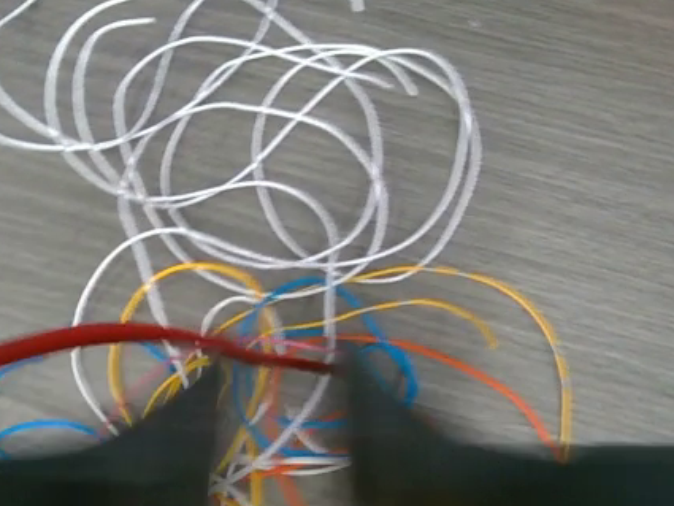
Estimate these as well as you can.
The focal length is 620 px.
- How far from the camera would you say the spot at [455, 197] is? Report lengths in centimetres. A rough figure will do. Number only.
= 25
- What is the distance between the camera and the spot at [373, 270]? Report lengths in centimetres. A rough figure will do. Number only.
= 25
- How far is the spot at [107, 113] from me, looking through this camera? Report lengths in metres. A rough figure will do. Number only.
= 0.27
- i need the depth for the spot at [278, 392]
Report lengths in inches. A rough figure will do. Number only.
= 9
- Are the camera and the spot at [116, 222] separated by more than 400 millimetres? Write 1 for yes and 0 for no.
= 0
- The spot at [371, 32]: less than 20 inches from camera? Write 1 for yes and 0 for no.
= 1
